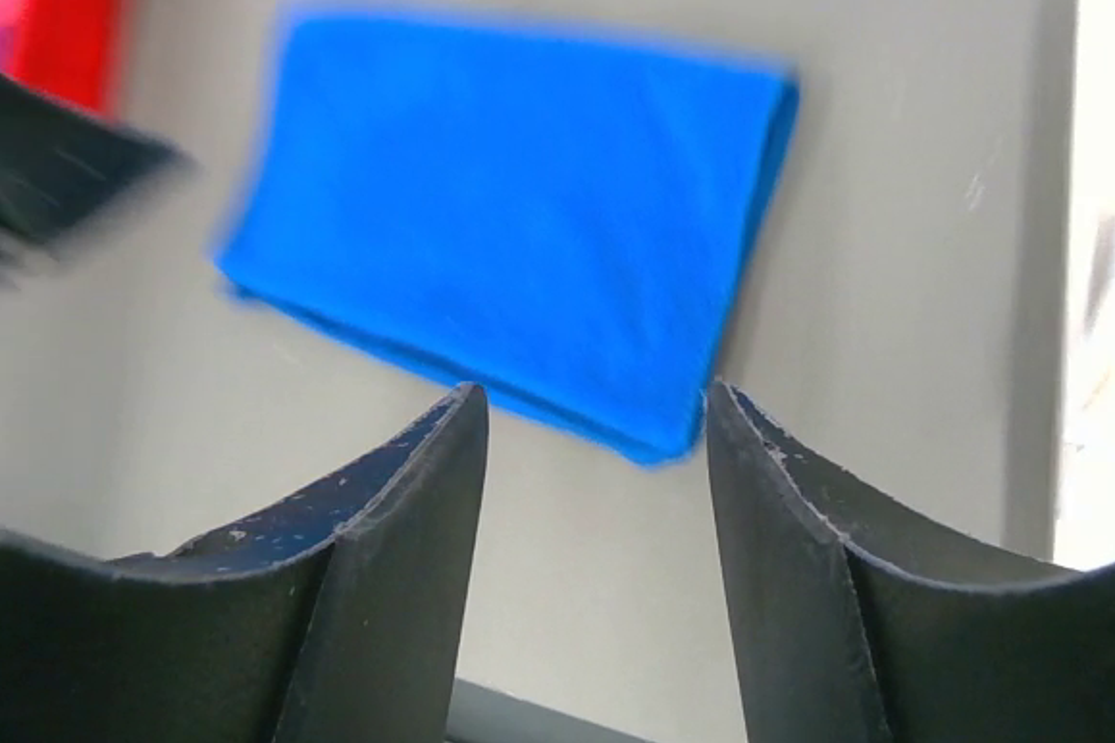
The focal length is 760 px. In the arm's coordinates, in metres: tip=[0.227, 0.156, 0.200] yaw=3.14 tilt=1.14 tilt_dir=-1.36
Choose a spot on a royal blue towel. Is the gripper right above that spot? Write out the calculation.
Royal blue towel: pixel (513, 206)
Where the gripper would land: (788, 434)
Gap right in the picture ≈ -0.131 m
Gap up in the picture ≈ 0.115 m
Picture right, in the arm's axes = (cos(yaw), sin(yaw)) = (cos(3.14), sin(3.14)) = (-1.000, 0.002)
Picture up, in the arm's axes = (-sin(yaw), cos(yaw)) = (-0.002, -1.000)
Move = gap right · picture right + gap up · picture up = -0.131 · (-1.000, 0.002) + 0.115 · (-0.002, -1.000) = (0.131, -0.115) m
New position = tip + move = (0.227, 0.156) + (0.131, -0.115) = (0.358, 0.041) m
Distance to move = √(0.131² + (-0.115)²) = 0.174 m
Lined up (within 0.02 m)? 0.174 ≥ 0.02, so no
